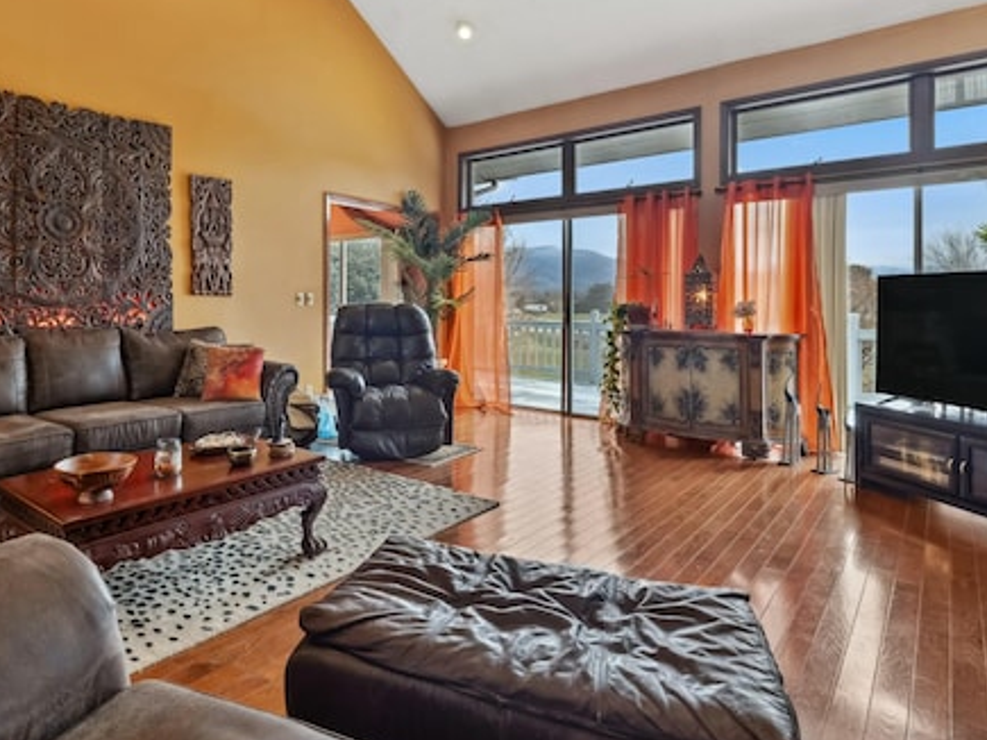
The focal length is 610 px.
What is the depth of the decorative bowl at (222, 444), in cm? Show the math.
Edges: (189, 447), (255, 436)
Real size ≈ 30.7 cm
Apparent size = √((255 - 189)² + (447 - 436)²) = 67 px
Distance = focal length × real size / apparent size = 610 × 30.7 / 67 = 279.5 cm
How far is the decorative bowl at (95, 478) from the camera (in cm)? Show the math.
Edges: (53, 470), (137, 459)
Real size ≈ 31.2 cm
Apparent size = √((137 - 53)² + (470 - 459)²) = 85 px
Distance = focal length × real size / apparent size = 610 × 31.2 / 85 = 223.9 cm
